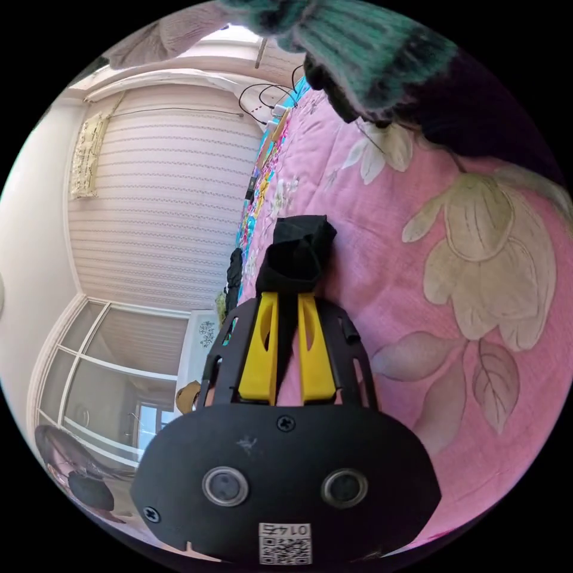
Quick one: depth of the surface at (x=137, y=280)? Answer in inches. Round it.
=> About 60 in.
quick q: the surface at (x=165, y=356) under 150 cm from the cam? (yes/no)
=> No.
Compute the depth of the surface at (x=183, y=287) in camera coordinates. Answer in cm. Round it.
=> About 177 cm.
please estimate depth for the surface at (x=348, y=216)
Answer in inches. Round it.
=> About 5 in.
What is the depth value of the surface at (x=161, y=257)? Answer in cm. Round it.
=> About 149 cm.
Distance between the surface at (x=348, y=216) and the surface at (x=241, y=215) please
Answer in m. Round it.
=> About 1.62 m.
